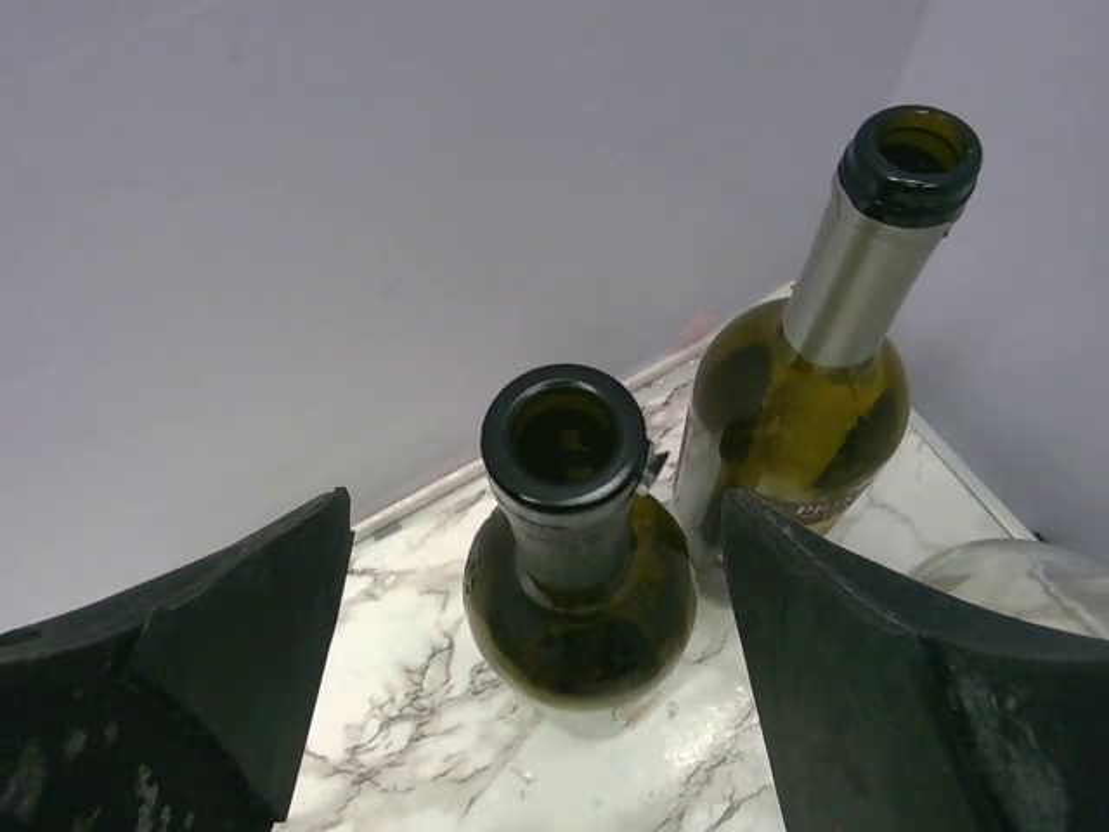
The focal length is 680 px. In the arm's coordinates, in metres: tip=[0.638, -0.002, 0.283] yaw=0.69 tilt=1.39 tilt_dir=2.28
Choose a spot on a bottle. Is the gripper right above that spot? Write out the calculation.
Bottle: at (579, 593)
Going straight down, the gripper lands at: (533, 510)
Offset right in the picture: about 0.008 m
Offset up in the picture: about -0.011 m
Picture right, in the arm's axes = (cos(yaw), sin(yaw)) = (cos(0.69), sin(0.69)) = (0.771, 0.637)
Picture up, in the arm's axes = (-sin(yaw), cos(yaw)) = (-0.637, 0.771)
Move = offset right * picture right + offset up * picture up = 0.008 * (0.771, 0.637) + (-0.011) * (-0.637, 0.771) = (0.013, -0.003) m
Target = tip + move = (0.638, -0.002) + (0.013, -0.003) = (0.651, -0.005) m
Distance to move = sqrt(0.013^2 + (-0.003)^2) = 0.013 m
Lined up (within 0.02 m)? 0.013 < 0.02, so yes
